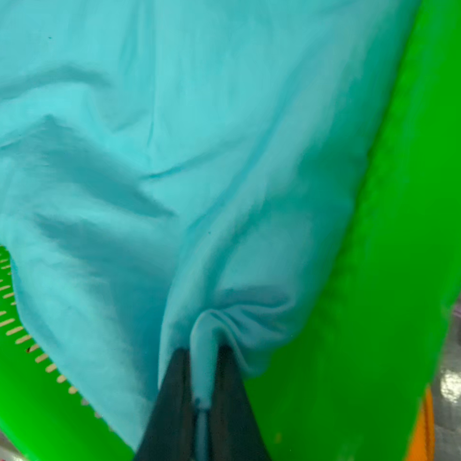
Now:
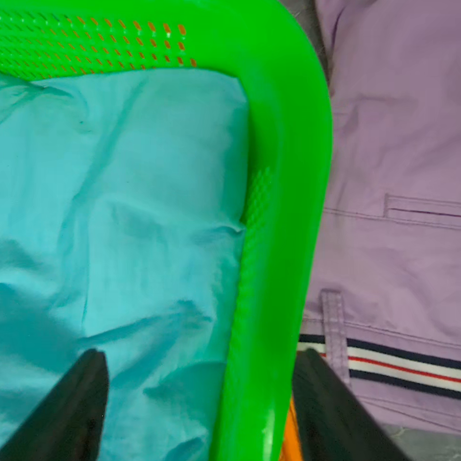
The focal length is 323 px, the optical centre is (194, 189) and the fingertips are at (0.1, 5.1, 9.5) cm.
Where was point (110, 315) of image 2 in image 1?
[182, 140]
